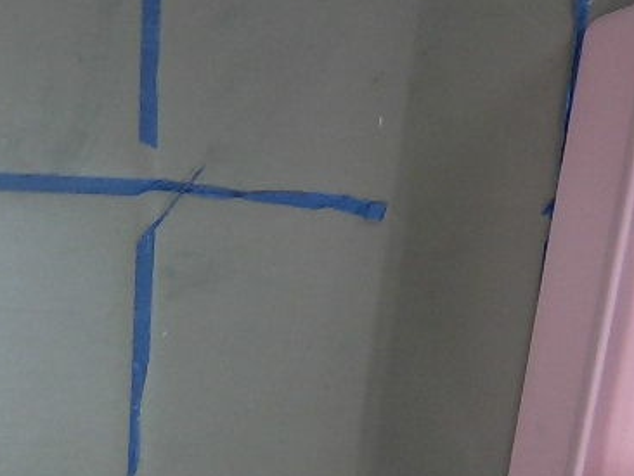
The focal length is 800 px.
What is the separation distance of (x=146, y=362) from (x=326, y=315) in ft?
0.354

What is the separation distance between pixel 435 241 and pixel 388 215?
0.032 m

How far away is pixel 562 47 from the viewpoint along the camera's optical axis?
0.455m

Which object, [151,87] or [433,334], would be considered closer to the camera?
[151,87]

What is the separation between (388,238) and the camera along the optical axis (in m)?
0.467

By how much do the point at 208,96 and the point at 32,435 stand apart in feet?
0.727

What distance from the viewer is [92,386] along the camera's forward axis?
1.531ft

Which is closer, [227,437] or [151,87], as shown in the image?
[151,87]

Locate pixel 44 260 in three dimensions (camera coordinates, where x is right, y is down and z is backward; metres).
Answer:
(-0.152, 0.013, -0.450)

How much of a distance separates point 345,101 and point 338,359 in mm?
152

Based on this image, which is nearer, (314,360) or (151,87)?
(151,87)

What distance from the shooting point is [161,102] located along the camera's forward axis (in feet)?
1.440

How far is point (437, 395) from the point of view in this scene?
0.489 m

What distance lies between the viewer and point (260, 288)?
1.527ft

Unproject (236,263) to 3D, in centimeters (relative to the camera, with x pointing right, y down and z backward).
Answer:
(-4.6, 1.5, -46.1)

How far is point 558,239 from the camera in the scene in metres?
0.458

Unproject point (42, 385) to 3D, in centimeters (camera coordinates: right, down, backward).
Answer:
(-15.8, 8.5, -46.3)

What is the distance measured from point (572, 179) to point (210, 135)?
203mm

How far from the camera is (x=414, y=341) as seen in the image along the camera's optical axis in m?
0.481

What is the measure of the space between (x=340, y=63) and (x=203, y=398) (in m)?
0.210

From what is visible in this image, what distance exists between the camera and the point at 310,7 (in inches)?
17.20
